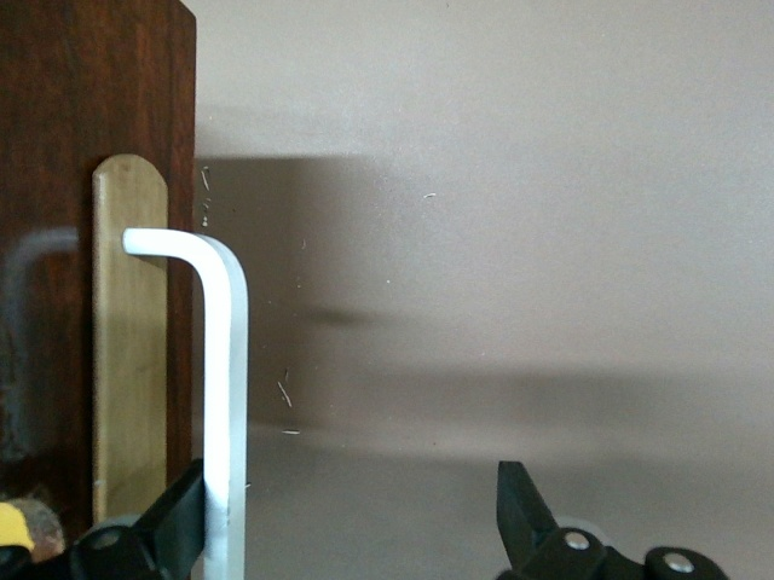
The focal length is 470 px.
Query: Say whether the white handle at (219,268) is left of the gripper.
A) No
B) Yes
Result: B)
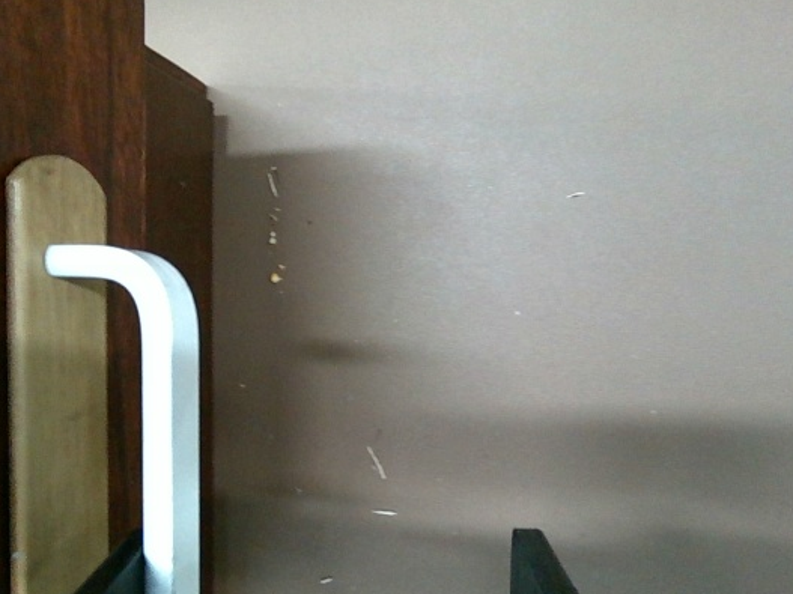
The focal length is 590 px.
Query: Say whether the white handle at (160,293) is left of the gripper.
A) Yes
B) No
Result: A)
